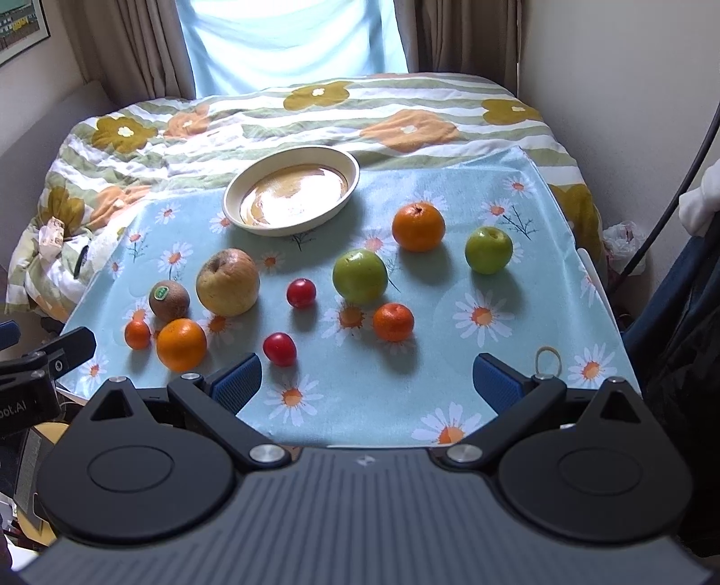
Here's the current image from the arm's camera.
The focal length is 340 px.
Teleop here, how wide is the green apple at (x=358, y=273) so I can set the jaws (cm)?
5.3 centimetres

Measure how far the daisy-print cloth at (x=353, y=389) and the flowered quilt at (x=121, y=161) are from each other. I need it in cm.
132.0 centimetres

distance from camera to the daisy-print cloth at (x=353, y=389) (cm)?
29.7 centimetres

